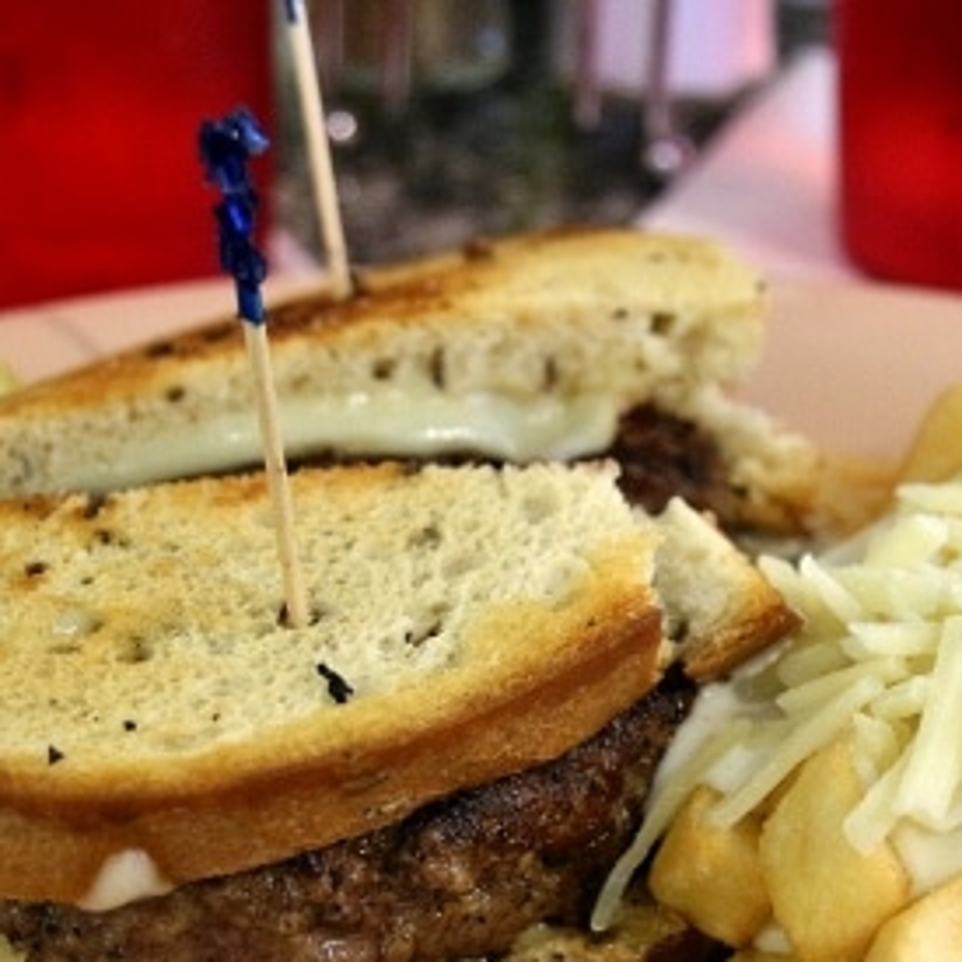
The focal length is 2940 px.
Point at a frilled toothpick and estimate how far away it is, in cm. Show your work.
Location: (250, 274)
Edges: (225, 117), (299, 624)
Size in the image = sqrt((299 - 225)**2 + (624 - 117)**2) = 512 px
True size ~ 5.8 cm
Distance = focal length * true size / size in the image = 2940 * 5.8 / 512 = 33.3 cm
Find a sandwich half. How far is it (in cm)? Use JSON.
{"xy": [250, 746], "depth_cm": 33.6}
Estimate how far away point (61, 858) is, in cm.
33.3
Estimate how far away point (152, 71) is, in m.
0.50
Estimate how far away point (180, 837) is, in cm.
33.3
